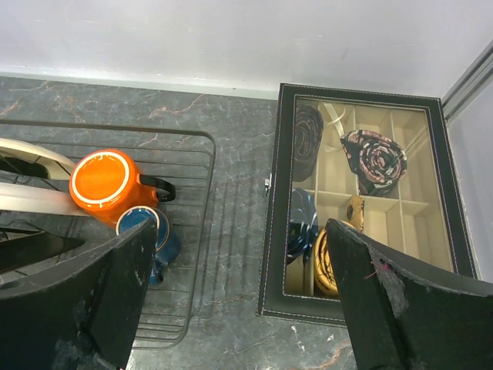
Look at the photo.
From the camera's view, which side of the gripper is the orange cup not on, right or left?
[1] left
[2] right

[2] right

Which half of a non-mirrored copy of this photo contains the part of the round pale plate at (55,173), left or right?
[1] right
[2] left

[2] left

